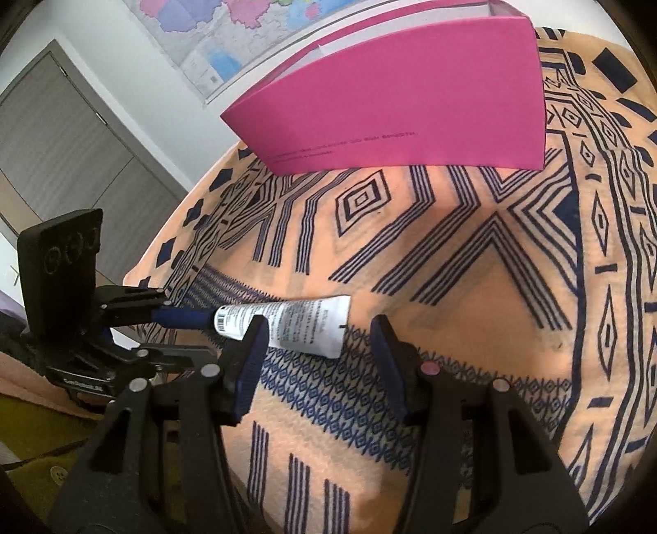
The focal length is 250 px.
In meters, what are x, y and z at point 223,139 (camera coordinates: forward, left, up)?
(0.787, 0.339, 0.422)

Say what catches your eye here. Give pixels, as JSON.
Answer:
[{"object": "grey door", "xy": [61, 143]}, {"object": "coloured map", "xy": [205, 37]}]

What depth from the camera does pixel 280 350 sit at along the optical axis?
5.89 inches

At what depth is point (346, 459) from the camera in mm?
89

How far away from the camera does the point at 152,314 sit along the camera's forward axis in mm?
170

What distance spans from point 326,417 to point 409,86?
0.633ft

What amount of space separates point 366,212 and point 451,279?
3.25 inches

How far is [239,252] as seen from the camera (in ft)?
0.79

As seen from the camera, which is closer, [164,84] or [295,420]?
[295,420]

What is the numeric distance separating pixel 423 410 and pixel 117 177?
1.53m

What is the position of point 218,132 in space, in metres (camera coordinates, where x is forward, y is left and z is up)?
(0.760, 0.350, 0.439)

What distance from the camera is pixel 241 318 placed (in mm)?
152

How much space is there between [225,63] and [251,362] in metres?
0.68

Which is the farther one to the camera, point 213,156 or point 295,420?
point 213,156

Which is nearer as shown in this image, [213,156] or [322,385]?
[322,385]

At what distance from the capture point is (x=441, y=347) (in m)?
0.10

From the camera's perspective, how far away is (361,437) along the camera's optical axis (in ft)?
0.30

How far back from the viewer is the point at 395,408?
0.07m
